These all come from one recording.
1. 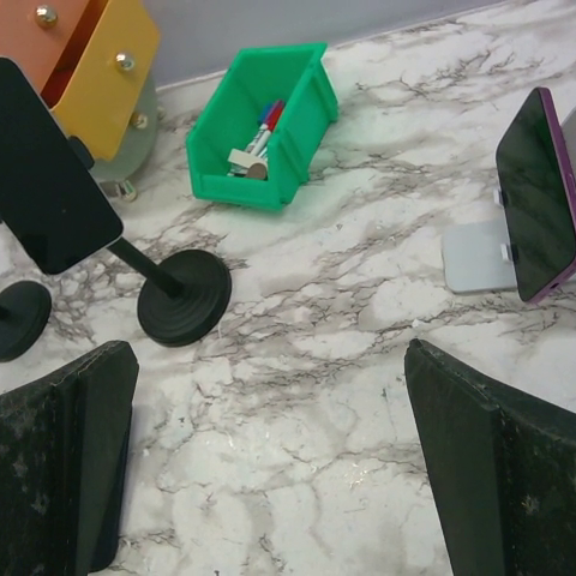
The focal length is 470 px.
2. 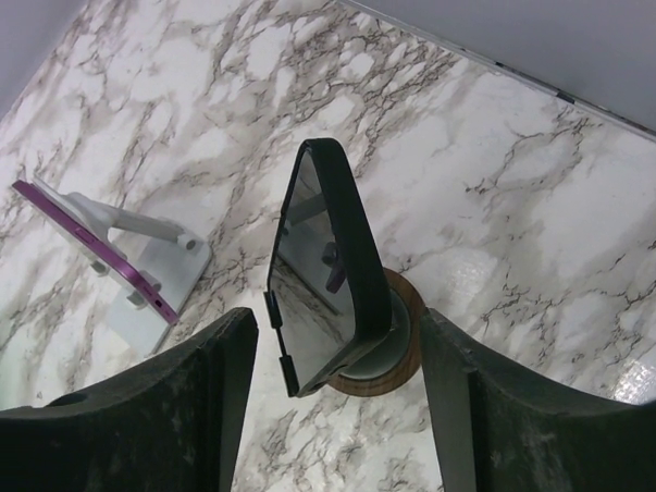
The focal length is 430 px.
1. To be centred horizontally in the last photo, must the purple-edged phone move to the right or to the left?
Right.
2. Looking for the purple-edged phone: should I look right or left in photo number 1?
Right.
